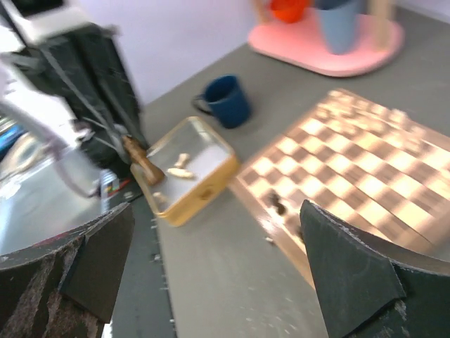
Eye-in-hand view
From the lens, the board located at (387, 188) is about 0.383 m away.
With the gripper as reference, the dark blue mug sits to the right.
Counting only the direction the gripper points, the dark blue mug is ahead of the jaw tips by 0.395 m.
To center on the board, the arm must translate right.
